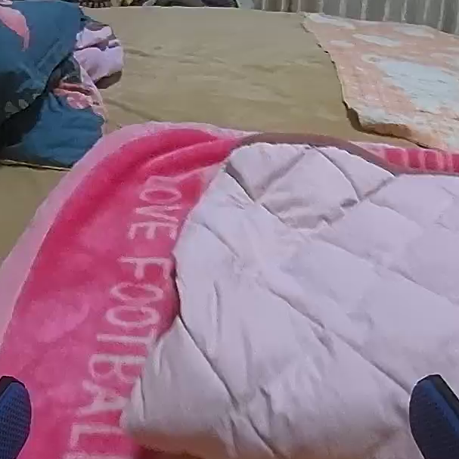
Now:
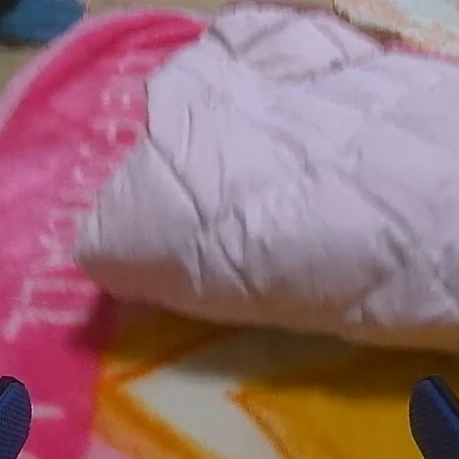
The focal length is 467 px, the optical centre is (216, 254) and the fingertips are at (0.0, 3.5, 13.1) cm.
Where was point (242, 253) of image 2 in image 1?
[269, 426]
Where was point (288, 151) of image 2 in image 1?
[305, 320]
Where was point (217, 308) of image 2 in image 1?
out of view
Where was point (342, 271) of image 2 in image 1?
[354, 435]
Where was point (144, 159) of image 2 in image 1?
[179, 342]
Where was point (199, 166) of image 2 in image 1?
[228, 350]
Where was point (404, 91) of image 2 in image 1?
[412, 228]
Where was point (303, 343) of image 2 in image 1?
out of view
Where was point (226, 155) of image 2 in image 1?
[251, 336]
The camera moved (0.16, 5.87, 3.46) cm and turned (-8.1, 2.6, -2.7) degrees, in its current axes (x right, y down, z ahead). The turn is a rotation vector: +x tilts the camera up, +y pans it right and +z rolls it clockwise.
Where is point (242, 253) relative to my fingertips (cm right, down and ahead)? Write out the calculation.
Match in image 1: (269, 426)
Lens distortion: too large to triangulate
Estimated depth ≈ 21.3 cm
Right of the camera = (x − centre x) × depth / focal length = (242 − 216) × 21.3 / 467 = 1.2 cm
Down from the camera = (y − centre y) × depth / focal length = (253 − 254) × 21.3 / 467 = 0.0 cm
From the fingertips = (right, down, depth) − fingertips = (1.2, 0.0, 21.3) − (0.0, 3.5, 13.1) = (1.2, -3.5, 8.2) cm
Between the fingers? no
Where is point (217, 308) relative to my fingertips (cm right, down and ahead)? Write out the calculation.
Match in image 1: out of view, so can't triangulate
Estimated depth ≈ 22.8 cm
Right of the camera = (x − centre x) × depth / focal length = (217 − 216) × 22.8 / 467 = 0.0 cm
Down from the camera = (y − centre y) × depth / focal length = (308 − 254) × 22.8 / 467 = 2.6 cm
From the fingertips = (right, down, depth) − fingertips = (0.0, 2.6, 22.8) − (0.0, 3.5, 13.1) = (0.0, -0.9, 9.7) cm
Between the fingers? no
